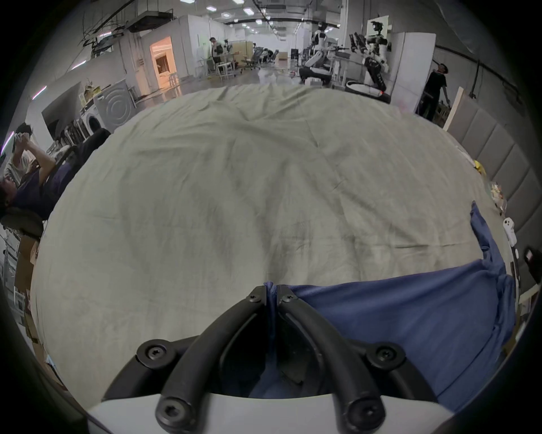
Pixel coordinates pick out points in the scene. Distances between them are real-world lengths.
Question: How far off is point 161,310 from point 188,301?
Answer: Around 0.035 m

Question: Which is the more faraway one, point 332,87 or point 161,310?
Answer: Point 332,87

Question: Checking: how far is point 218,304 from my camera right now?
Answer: Around 0.122 m

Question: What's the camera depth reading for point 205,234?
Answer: Around 0.159 m

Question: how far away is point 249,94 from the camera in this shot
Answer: Around 0.448 m

